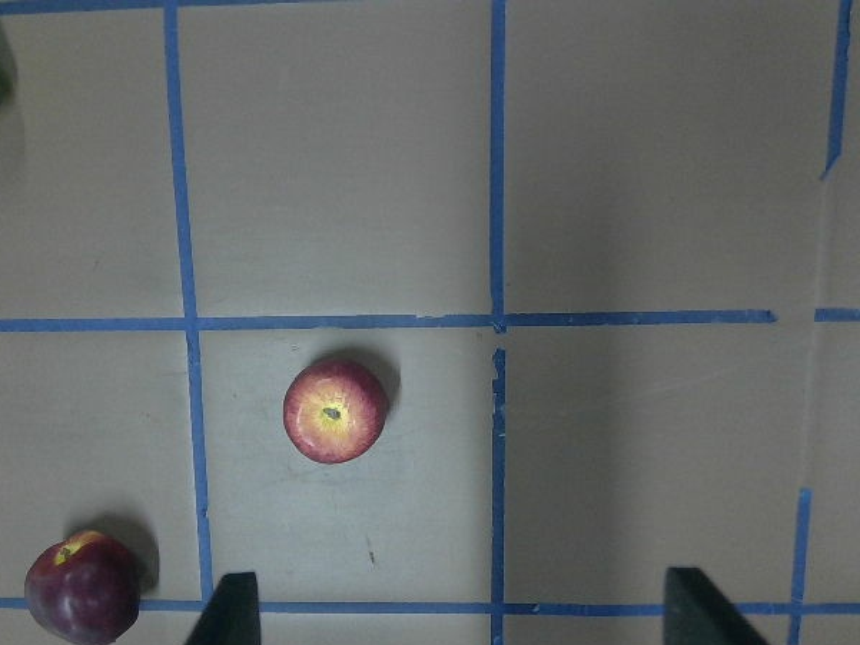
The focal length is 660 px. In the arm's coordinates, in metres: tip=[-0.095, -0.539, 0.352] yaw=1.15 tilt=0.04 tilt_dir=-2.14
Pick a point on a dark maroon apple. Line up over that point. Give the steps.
Dark maroon apple: pixel (83, 592)
Going straight down, the gripper lands at: (442, 369)
Error right in the image ≈ -0.267 m
Error up in the image ≈ -0.155 m
Image right, in the arm's axes = (cos(yaw), sin(yaw)) = (cos(1.15), sin(1.15)) = (0.408, 0.913)
Image up, in the arm's axes = (-sin(yaw), cos(yaw)) = (-0.913, 0.408)
Move = error right × image right + error up × image up = -0.267 × (0.408, 0.913) + (-0.155) × (-0.913, 0.408) = (0.033, -0.307) m
New position = tip + move = (-0.095, -0.539) + (0.033, -0.307) = (-0.062, -0.846) m
Length of the move = √(0.033² + (-0.307)²) = 0.309 m
Lined up to begin with (within 0.02 m)? 0.309 ≥ 0.02, so no
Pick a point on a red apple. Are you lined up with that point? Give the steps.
Red apple: pixel (335, 412)
Going straight down, the gripper lands at: (442, 369)
Error right in the image ≈ -0.075 m
Error up in the image ≈ -0.021 m
Image right, in the arm's axes = (cos(yaw), sin(yaw)) = (cos(1.15), sin(1.15)) = (0.408, 0.913)
Image up, in the arm's axes = (-sin(yaw), cos(yaw)) = (-0.913, 0.408)
Move = error right × image right + error up × image up = -0.075 × (0.408, 0.913) + (-0.021) × (-0.913, 0.408) = (-0.011, -0.077) m
New position = tip + move = (-0.095, -0.539) + (-0.011, -0.077) = (-0.106, -0.616) m
Length of the move = √((-0.011)² + (-0.077)²) = 0.078 m
Lined up (within 0.02 m)? 0.078 ≥ 0.02, so no
